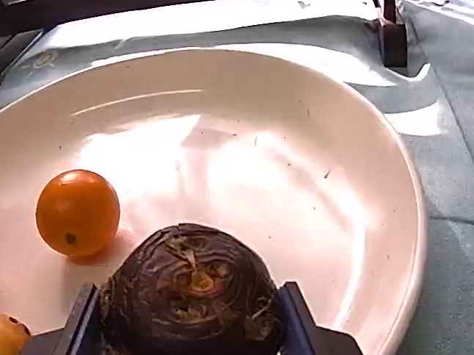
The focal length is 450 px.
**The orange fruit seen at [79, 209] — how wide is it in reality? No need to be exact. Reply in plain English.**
I'd say 4 cm.

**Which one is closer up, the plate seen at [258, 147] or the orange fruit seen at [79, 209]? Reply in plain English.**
the orange fruit

